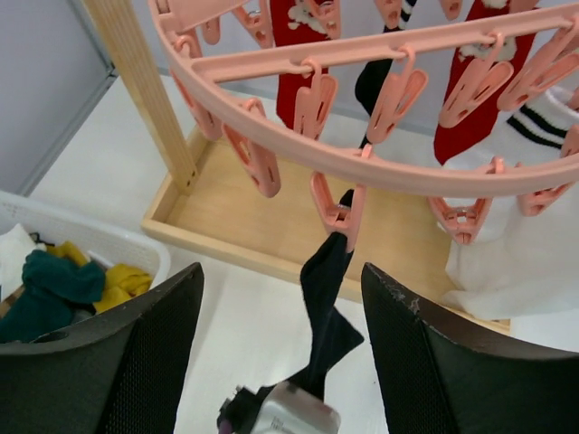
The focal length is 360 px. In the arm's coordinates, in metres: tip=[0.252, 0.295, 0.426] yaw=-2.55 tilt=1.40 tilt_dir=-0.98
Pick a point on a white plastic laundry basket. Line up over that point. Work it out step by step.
White plastic laundry basket: at (121, 246)
Spot straight below the gripper: (287, 377)
Error right in the picture: about -0.242 m
Error up in the picture: about 0.167 m
Picture right, in the arm's axes = (cos(yaw), sin(yaw)) = (cos(-2.55), sin(-2.55)) = (-0.830, -0.558)
Picture up, in the arm's axes = (-sin(yaw), cos(yaw)) = (0.558, -0.830)
Move = error right * picture right + error up * picture up = -0.242 * (-0.830, -0.558) + 0.167 * (0.558, -0.830) = (0.294, -0.004) m
Target = tip + move = (0.252, 0.295) + (0.294, -0.004) = (0.546, 0.291) m
Length of the move = sqrt(0.294^2 + (-0.004)^2) = 0.294 m
Lined up already (within 0.02 m)? 0.294 >= 0.02, so no
